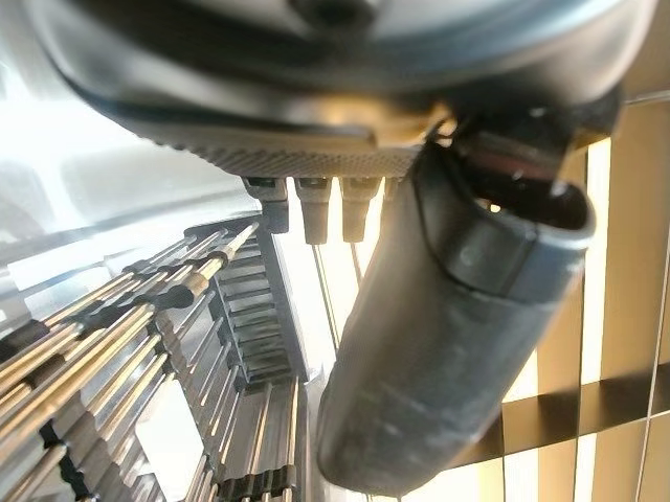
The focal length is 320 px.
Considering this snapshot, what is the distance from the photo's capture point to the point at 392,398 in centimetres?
6.2

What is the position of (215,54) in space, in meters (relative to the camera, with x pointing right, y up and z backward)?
(-0.018, 0.029, -0.044)

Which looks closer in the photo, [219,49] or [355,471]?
[219,49]

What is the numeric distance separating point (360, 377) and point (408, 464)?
0.073 feet

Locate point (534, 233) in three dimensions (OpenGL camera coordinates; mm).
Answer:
(26, 4, -45)

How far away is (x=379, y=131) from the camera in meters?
0.05

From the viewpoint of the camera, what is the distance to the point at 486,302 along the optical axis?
0.05m

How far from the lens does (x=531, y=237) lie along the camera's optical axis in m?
0.04

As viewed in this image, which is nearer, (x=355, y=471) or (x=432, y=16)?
(x=432, y=16)

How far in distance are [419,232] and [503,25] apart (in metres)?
0.03

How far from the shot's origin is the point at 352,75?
0.04 m

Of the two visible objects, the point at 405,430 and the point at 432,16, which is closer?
the point at 432,16

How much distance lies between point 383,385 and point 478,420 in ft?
0.06

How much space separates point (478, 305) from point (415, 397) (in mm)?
23

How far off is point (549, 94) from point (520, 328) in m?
0.04

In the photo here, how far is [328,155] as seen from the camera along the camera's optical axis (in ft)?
0.22

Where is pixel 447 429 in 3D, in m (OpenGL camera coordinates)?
(0.019, -0.032, -0.061)

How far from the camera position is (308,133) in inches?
2.17

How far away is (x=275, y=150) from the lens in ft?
0.21

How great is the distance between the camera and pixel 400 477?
2.82 inches
